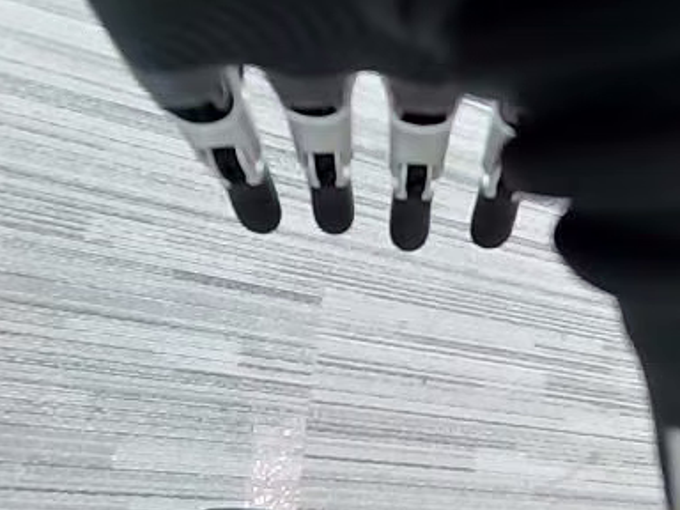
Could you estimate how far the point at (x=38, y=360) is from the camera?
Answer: 557 millimeters
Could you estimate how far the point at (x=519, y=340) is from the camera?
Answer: 679 millimeters
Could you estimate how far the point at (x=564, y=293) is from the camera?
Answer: 718 millimeters
